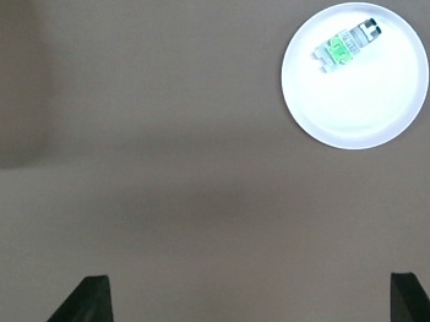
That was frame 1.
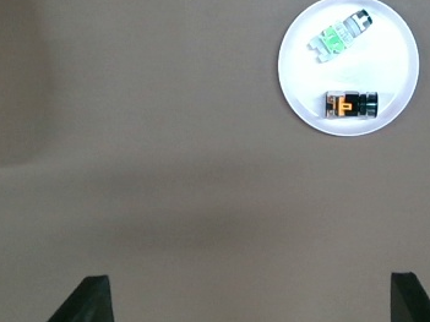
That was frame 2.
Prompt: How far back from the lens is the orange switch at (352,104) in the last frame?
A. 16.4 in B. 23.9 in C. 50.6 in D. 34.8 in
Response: B

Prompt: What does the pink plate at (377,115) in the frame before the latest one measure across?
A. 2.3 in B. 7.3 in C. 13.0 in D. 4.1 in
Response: B

